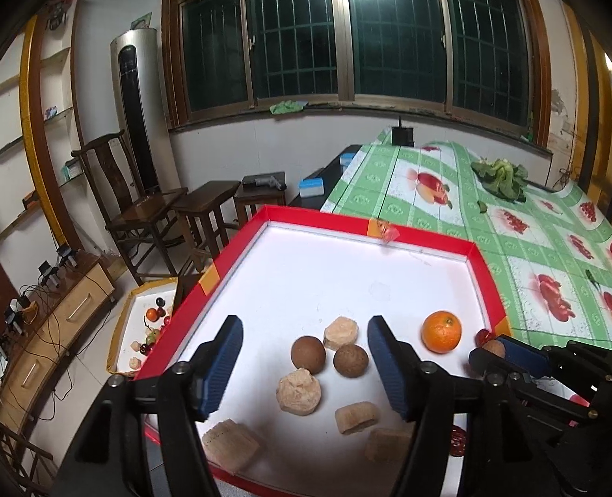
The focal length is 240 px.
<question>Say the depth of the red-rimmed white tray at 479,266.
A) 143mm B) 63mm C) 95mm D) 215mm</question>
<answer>D) 215mm</answer>
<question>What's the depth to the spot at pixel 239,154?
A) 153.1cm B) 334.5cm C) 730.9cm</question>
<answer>A) 153.1cm</answer>
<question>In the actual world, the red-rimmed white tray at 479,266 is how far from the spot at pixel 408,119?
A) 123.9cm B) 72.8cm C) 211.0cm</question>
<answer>A) 123.9cm</answer>
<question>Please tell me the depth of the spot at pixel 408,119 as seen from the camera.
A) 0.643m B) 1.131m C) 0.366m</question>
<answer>B) 1.131m</answer>
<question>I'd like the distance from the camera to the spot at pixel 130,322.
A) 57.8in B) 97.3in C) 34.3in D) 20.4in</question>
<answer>D) 20.4in</answer>
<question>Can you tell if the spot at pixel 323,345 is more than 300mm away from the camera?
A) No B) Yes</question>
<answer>A) No</answer>
